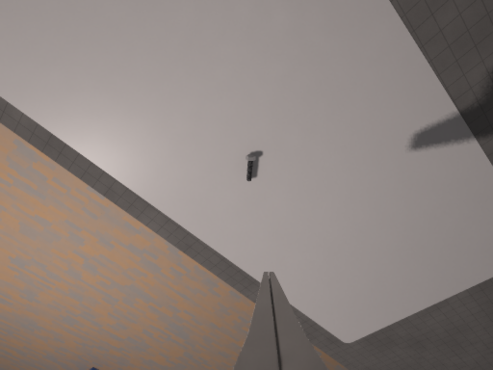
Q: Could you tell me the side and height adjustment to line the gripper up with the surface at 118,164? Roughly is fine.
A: Left: 162 millimeters and up: 30 millimeters
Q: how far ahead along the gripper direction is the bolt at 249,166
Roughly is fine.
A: Around 120 millimeters
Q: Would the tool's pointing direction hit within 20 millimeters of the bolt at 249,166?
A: No
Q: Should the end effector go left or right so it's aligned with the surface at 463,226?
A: Right
